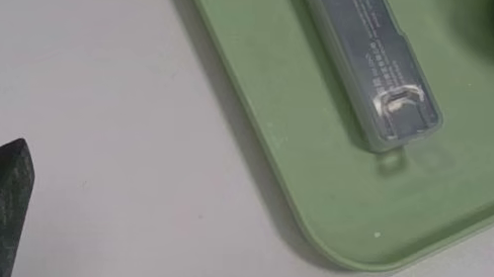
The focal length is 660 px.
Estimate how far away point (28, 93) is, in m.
0.28
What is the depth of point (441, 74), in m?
0.32
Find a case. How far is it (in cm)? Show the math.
Pixel: (360, 23)
Edges: (321, 39), (389, 10)
Size in pixels = sqrt((389 - 321)^2 + (39 - 10)^2) = 74 px
Actual size ≈ 3.6 cm
Depth = focal length * actual size / size in pixels = 660 * 3.6 / 74 = 32.1 cm
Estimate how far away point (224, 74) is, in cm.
30.4
